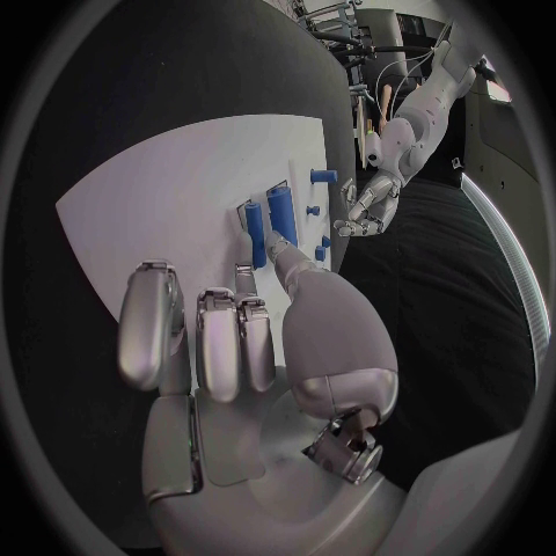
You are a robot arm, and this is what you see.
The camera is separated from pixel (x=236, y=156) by 5.0 inches.
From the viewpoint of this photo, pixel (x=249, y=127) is 5.2 inches away.
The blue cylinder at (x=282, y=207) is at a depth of 5.9 inches.
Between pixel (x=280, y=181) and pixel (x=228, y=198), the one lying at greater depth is pixel (x=280, y=181).
